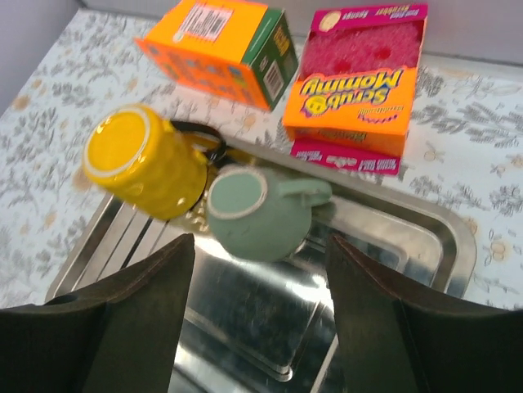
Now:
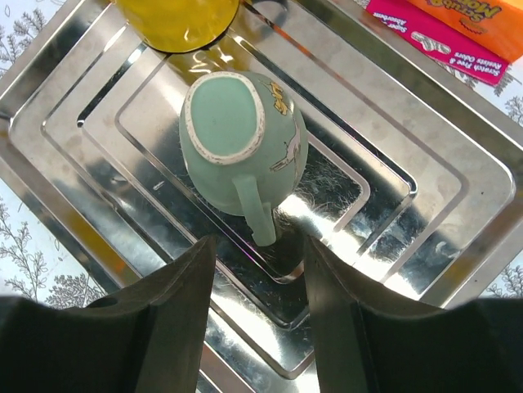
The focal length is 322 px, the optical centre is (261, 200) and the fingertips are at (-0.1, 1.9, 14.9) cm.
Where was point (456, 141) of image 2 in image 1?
[384, 222]
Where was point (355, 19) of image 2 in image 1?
[284, 163]
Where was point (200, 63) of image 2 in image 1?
[191, 218]
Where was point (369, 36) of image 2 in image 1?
[296, 172]
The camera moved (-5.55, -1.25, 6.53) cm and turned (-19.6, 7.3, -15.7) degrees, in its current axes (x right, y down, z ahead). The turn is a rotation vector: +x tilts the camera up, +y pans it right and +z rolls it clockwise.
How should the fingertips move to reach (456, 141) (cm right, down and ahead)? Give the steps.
Same point in image 1: (384, 222)
Lens distortion: small
Without the rotation = (384, 222) rotated by (19.6, -7.3, 15.7) degrees = (346, 139)
Disparity in x = 346 - 456 = -110 px
Pixels from centre = 346 - 261 = 85 px
Depth = (focal length * move right - pixels from centre * move ahead) / disparity = (322 * (-5.55) - 85 * 6.53) / (-110) = (-1787.1 - 555.05) / (-110) = -2342.15 / (-110) = 21.3 cm
Right of the camera = (x - centre x) * depth / focal length = (456 - 261) * 21.3 / 322 = 12.9 cm
Down from the camera = (y - centre y) * depth / focal length = (141 - 200) * 21.3 / 322 = -3.9 cm
From the fingertips = (right, down, depth) - fingertips = (12.9, -3.9, 21.3) - (-0.1, 1.9, 14.9) = (13.0, -5.8, 6.4) cm
Between the fingers? no
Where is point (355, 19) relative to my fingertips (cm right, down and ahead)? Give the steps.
Same point in image 1: (284, 163)
Lens distortion: small
Without the rotation = (284, 163) rotated by (19.6, -7.3, 15.7) degrees = (270, 46)
Disparity in x = 270 - 355 = -85 px
Pixels from centre = 270 - 261 = 9 px
Depth = (focal length * move right - pixels from centre * move ahead) / disparity = (322 * (-5.55) - 9 * 6.53) / (-85) = (-1787.1 - 58.77) / (-85) = -1845.87 / (-85) = 21.7 cm
Right of the camera = (x - centre x) * depth / focal length = (355 - 261) * 21.7 / 322 = 6.3 cm
Down from the camera = (y - centre y) * depth / focal length = (19 - 200) * 21.7 / 322 = -12.2 cm
From the fingertips = (right, down, depth) - fingertips = (6.3, -12.2, 21.7) - (-0.1, 1.9, 14.9) = (6.4, -14.1, 6.8) cm
Between the fingers? no
